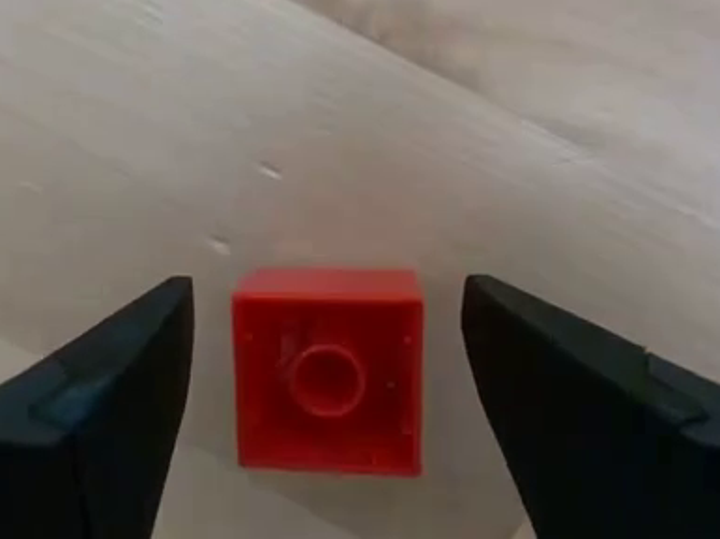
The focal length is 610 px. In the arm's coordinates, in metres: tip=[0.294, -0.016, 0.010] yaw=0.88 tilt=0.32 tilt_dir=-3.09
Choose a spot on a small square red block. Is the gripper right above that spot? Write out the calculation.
Small square red block: pixel (326, 322)
Where the gripper would land: (343, 306)
Offset right in the image ≈ -0.002 m
Offset up in the image ≈ -0.001 m
Image right, in the arm's axes = (cos(yaw), sin(yaw)) = (cos(0.88), sin(0.88)) = (0.637, 0.771)
Image up, in the arm's axes = (-sin(yaw), cos(yaw)) = (-0.771, 0.637)
Move = offset right × image right + offset up × image up = -0.002 × (0.637, 0.771) + (-0.001) × (-0.771, 0.637) = (-0.001, -0.002) m
Target = tip + move = (0.294, -0.016) + (-0.001, -0.002) = (0.293, -0.018) m
Length of the move = √((-0.001)² + (-0.002)²) = 0.002 m
Lined up (within 0.02 m)? 0.002 < 0.02, so yes
